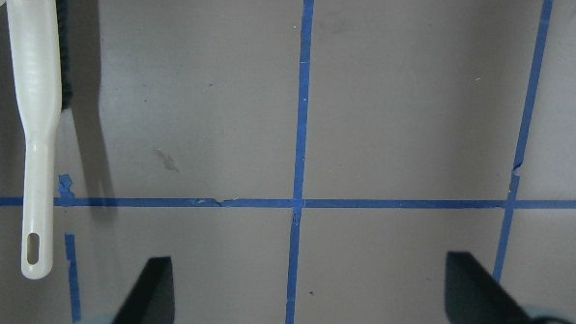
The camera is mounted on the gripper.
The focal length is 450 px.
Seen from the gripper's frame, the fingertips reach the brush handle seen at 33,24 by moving 21 centimetres to the left, 10 centimetres up and 23 centimetres forward.
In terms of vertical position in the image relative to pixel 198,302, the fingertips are further up.
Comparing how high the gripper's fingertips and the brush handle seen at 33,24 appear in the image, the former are lower.
